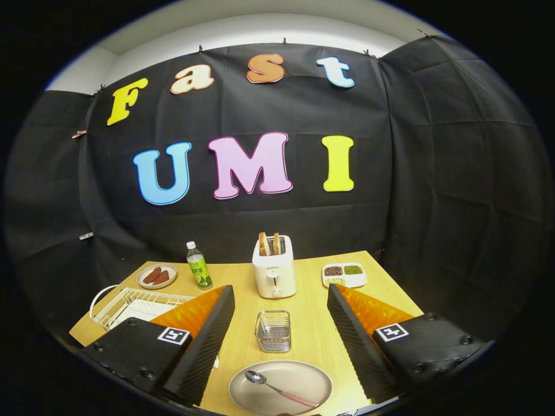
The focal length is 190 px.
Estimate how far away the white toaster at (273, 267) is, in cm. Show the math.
Real span ≈ 11.3 cm
Edge pixels: (254, 269), (293, 265)
Apparent span = √((293 - 254)² + (269 - 265)²) = 39 px
Distance from the camera = focal length × real span / apparent span = 190 × 11.3 / 39 = 55.1 cm
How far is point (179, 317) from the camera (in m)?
0.083
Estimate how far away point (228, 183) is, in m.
0.790
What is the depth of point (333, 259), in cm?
77.6
